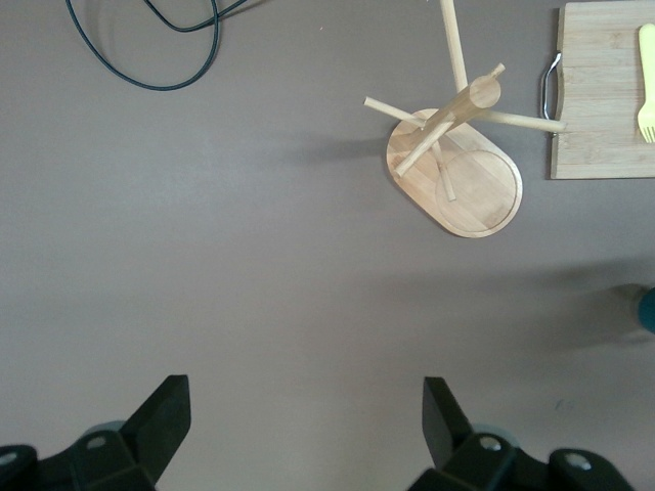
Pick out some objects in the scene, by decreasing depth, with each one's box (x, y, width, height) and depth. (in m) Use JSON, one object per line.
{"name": "wooden mug rack", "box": [364, 0, 202, 238], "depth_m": 0.581}
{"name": "wooden cutting board", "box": [552, 0, 103, 179], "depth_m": 0.556}

